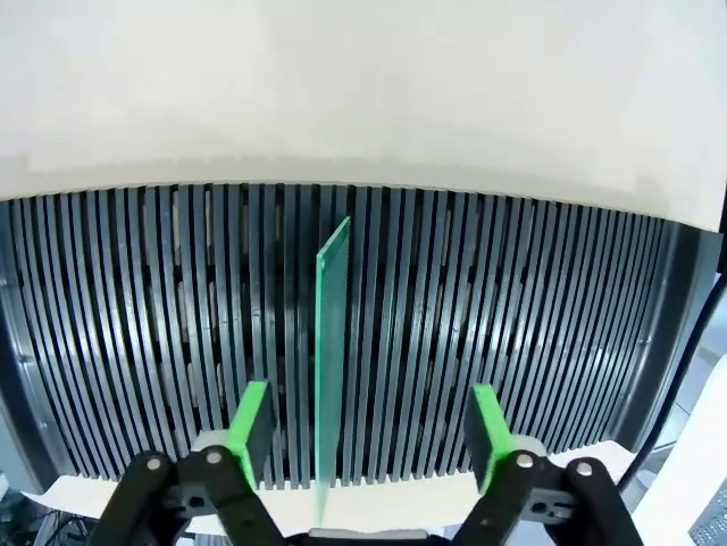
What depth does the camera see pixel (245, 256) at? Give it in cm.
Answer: 18.3 cm
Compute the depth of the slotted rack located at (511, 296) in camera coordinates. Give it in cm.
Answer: 21.1 cm
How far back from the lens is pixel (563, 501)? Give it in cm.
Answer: 8.7 cm
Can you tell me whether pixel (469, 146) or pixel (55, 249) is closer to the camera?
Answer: Pixel (55, 249)
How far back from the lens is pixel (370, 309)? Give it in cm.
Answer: 19.8 cm
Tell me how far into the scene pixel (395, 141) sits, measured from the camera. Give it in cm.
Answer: 19.5 cm
